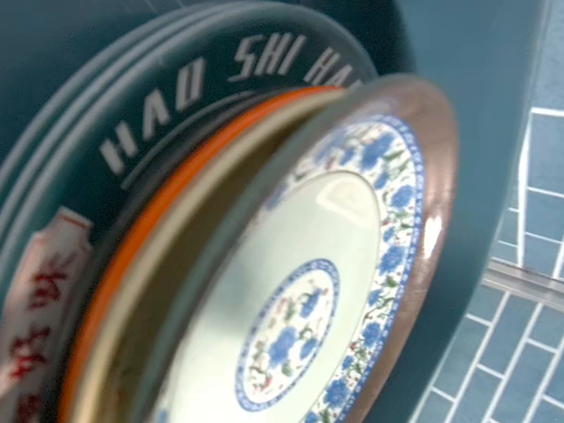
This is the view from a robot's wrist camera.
Relative to the surface at <498, 61>, the surface at <372, 326> is further back by 1.1 inches.
The depth of the surface at <372, 400> is 7.2 inches.
Of the surface at <495, 283> and the surface at <444, 125>, the shallower in depth is the surface at <444, 125>.
The range from the camera to the surface at <262, 334> is 4.6 inches.
The surface at <335, 172> sits 4.4 inches from the camera.
The direct distance between the surface at <495, 283> and the surface at <372, 326> works out to 22.3 inches.
